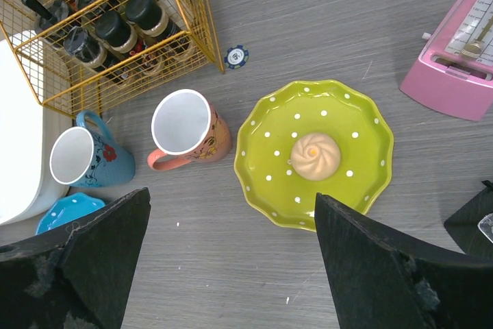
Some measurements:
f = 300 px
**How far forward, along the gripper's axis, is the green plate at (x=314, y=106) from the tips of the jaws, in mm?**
229 mm ahead.

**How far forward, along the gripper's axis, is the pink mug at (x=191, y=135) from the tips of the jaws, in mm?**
211 mm ahead.

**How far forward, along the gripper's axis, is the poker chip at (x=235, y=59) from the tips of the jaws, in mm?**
337 mm ahead.

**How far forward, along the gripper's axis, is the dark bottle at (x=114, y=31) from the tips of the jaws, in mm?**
289 mm ahead.

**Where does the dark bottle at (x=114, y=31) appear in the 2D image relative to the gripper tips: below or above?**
The dark bottle at (x=114, y=31) appears above the gripper tips in the 2D image.

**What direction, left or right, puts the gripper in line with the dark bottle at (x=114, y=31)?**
Looks like left.

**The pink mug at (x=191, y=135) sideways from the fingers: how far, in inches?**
2.4 in left, more or less.

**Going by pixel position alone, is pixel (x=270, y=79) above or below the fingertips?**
Pixel (x=270, y=79) appears above the fingertips in the frame.

